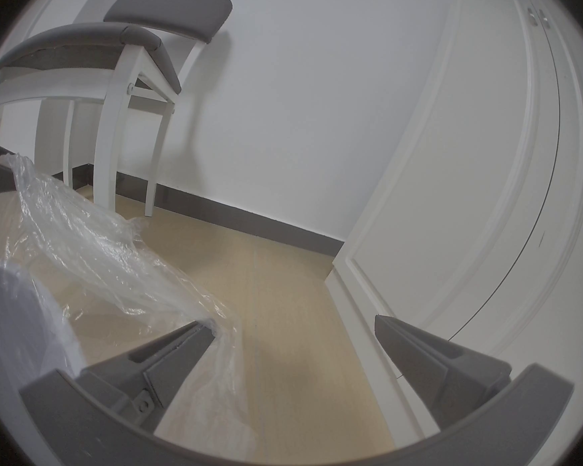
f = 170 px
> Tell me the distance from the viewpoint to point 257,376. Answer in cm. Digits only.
25.7
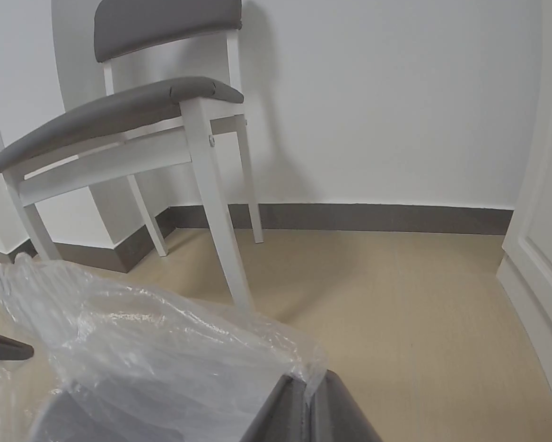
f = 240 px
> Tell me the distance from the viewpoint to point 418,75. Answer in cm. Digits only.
50.7
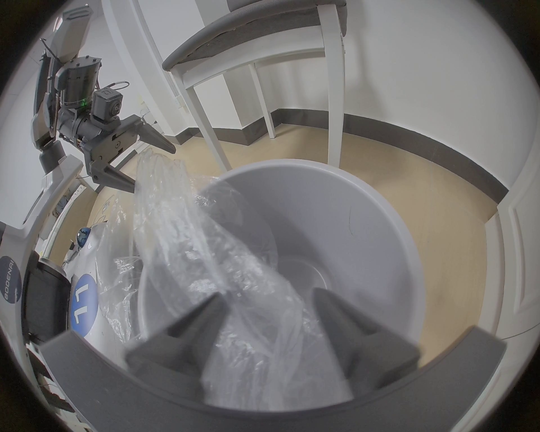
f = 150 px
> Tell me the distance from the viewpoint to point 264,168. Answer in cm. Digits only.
15.2
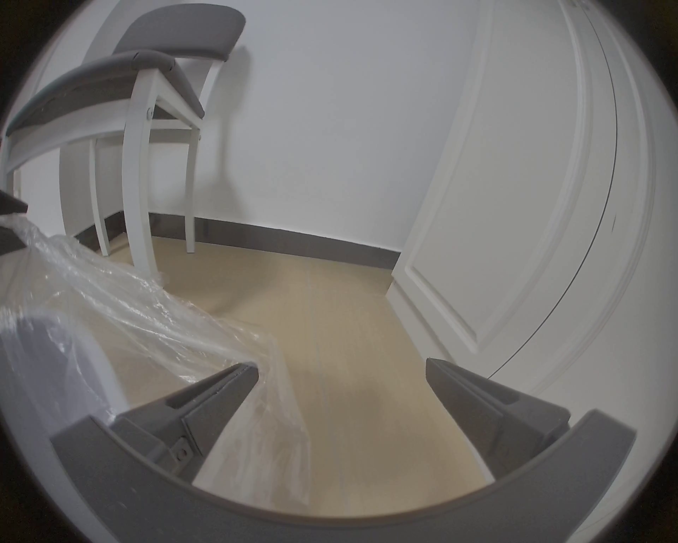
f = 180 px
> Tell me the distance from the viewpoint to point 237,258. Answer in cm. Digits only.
56.6
